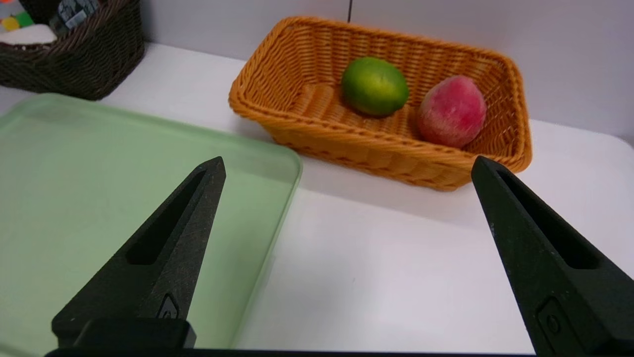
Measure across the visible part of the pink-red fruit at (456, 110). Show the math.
True size ≈ 6.7 cm
Edges: (421, 104), (484, 116)
Size in pixels = √((484 − 421)² + (116 − 104)²) = 64 px
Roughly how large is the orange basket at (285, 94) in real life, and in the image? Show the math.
True size ≈ 29.1 cm
Edges: (238, 75), (529, 132)
Size in pixels = √((529 − 238)² + (132 − 75)²) = 297 px
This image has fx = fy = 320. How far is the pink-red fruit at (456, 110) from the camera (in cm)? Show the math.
Distance from the camera = focal length × true size / size in pixels = 320 × 6.7 / 64 = 33.5 cm
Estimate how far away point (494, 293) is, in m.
0.295
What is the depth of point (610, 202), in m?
0.363
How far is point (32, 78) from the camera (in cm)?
38.9
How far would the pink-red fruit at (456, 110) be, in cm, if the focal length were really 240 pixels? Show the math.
Distance from the camera = focal length × true size / size in pixels = 240 × 6.7 / 64 = 25.1 cm
